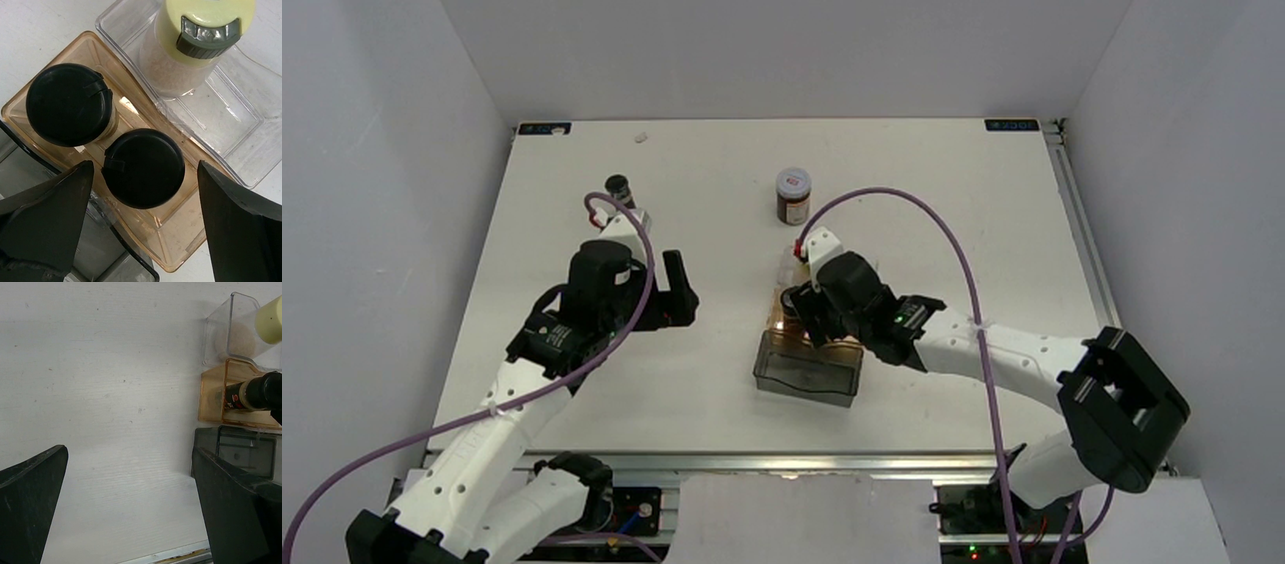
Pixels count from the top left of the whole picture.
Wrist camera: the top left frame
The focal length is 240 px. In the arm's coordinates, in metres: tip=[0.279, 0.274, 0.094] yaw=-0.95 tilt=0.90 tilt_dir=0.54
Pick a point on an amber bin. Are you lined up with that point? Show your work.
Amber bin: at (172, 244)
Spot straight below the gripper: (144, 167)
Gap right in the image: about 0.025 m
Gap up in the image: about -0.065 m
Image right, in the arm's axes = (cos(yaw), sin(yaw)) = (cos(-0.95), sin(-0.95)) = (0.582, -0.813)
Image up, in the arm's axes = (-sin(yaw), cos(yaw)) = (0.813, 0.582)
Move = gap right * image right + gap up * image up = 0.025 * (0.582, -0.813) + (-0.065) * (0.813, 0.582) = (-0.038, -0.058) m
Goal = tip + move = (0.279, 0.274) + (-0.038, -0.058) = (0.241, 0.216) m
Length of the move = sqrt((-0.038)^2 + (-0.058)^2) = 0.069 m
Lined up (within 0.02 m)? 0.069 >= 0.02, so no
